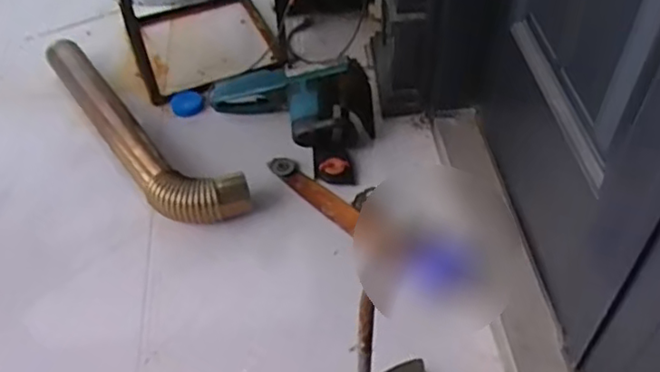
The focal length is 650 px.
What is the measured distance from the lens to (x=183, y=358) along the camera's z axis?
131.8cm

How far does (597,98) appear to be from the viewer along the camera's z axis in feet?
3.468

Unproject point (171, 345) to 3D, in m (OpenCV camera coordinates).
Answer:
(-0.328, 0.330, 1.338)

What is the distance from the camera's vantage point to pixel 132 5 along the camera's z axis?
5.450 ft

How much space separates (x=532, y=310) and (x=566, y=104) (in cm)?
43.0

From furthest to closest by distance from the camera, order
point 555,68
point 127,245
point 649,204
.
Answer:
point 127,245 → point 555,68 → point 649,204

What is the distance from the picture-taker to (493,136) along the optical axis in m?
1.661

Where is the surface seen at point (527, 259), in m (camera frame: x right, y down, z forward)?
(0.430, 0.159, 1.406)

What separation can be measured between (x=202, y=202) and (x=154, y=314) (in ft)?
0.926

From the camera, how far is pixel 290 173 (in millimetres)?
1678

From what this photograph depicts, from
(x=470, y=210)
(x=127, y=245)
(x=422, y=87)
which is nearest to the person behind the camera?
(x=470, y=210)

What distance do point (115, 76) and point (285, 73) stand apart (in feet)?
2.122

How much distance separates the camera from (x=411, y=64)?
170.1 cm

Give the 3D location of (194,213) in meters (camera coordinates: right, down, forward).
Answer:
(-0.317, 0.065, 1.508)

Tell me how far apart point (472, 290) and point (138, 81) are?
122.4cm

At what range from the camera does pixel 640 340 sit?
103.6 cm

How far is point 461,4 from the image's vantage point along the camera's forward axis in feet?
4.970

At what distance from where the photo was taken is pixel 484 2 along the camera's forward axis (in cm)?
152.5

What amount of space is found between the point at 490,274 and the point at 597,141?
16.46 inches

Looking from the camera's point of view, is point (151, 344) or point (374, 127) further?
point (374, 127)

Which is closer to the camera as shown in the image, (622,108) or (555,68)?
(622,108)

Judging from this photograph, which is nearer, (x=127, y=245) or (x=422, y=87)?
(x=422, y=87)

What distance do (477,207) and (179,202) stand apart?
69.9 cm
